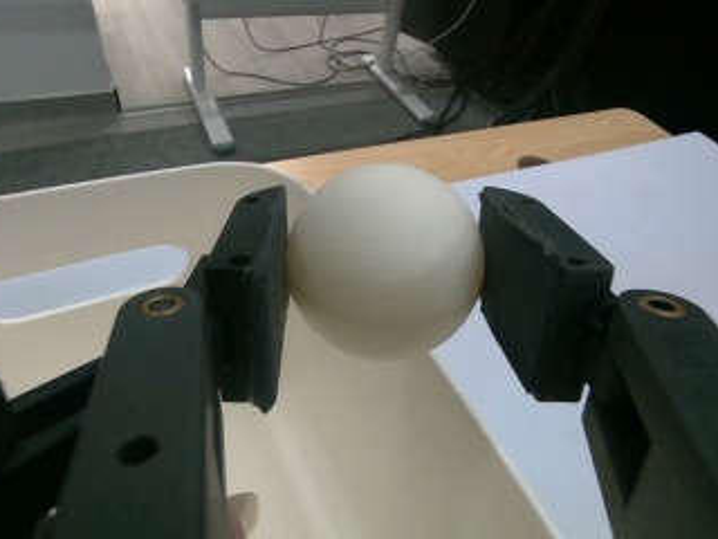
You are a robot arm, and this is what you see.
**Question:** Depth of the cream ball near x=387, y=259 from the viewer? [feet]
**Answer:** I'd estimate 0.3 feet.

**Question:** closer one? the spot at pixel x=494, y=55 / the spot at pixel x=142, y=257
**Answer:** That would be the spot at pixel x=142, y=257.

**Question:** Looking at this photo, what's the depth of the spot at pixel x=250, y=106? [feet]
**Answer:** Approximately 6.0 feet.

